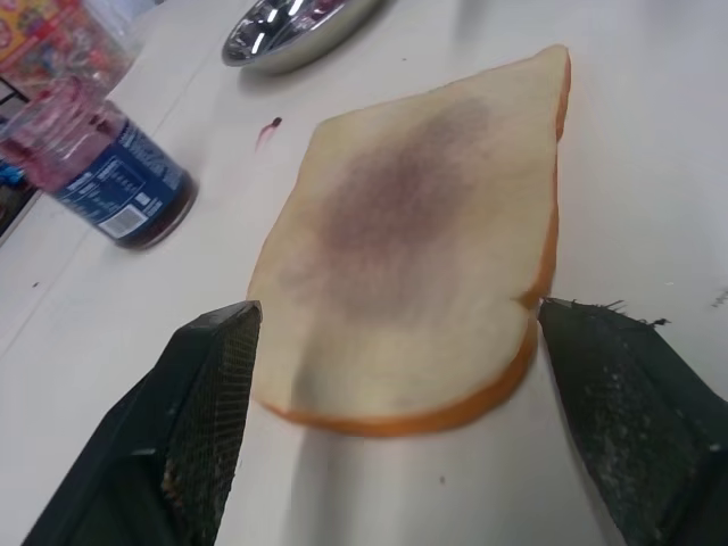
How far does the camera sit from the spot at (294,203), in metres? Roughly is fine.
approx. 0.18 m
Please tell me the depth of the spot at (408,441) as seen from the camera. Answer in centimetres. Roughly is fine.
approx. 11 cm
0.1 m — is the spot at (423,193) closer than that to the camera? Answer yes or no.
no
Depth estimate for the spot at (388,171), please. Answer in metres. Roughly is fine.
approx. 0.16 m
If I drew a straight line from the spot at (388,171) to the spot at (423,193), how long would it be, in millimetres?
approx. 23 mm
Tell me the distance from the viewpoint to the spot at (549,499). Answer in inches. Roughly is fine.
approx. 4 in
